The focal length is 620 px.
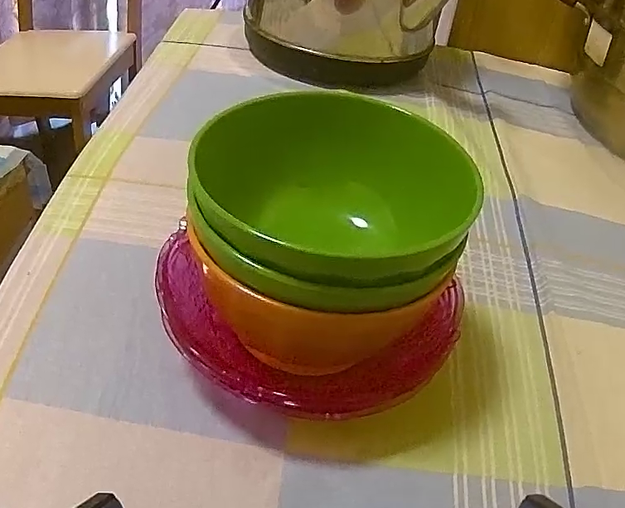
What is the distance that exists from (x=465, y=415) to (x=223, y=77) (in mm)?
451

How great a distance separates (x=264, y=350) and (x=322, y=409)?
0.043 m

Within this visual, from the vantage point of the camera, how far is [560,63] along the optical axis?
2.621ft

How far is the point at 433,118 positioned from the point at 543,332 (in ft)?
0.961

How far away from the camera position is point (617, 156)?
0.642m

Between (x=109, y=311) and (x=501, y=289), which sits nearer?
(x=109, y=311)

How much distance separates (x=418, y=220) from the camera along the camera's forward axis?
1.126ft

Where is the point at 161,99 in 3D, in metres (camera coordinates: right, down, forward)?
(-0.152, -0.160, 0.603)

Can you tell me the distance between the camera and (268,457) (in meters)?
0.325

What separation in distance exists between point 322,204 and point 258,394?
0.121m

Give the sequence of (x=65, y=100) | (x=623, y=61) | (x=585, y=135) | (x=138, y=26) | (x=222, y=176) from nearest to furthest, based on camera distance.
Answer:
(x=222, y=176)
(x=623, y=61)
(x=585, y=135)
(x=65, y=100)
(x=138, y=26)

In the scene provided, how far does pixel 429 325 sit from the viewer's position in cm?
35.5

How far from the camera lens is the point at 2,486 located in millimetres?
287

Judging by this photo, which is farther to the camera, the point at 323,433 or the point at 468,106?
the point at 468,106

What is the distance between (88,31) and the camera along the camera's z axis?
158.5 cm

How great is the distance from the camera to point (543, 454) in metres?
0.345

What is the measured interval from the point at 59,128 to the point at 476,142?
1.300m

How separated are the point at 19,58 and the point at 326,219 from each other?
140.8 cm

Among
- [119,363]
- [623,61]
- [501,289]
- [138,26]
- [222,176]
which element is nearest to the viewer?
[222,176]

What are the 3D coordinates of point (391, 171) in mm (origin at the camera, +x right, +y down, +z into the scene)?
(46, -49, 358)

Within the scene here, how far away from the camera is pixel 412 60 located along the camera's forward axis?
2.190ft

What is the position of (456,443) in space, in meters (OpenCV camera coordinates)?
(0.085, 0.110, 0.346)

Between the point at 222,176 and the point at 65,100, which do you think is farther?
the point at 65,100
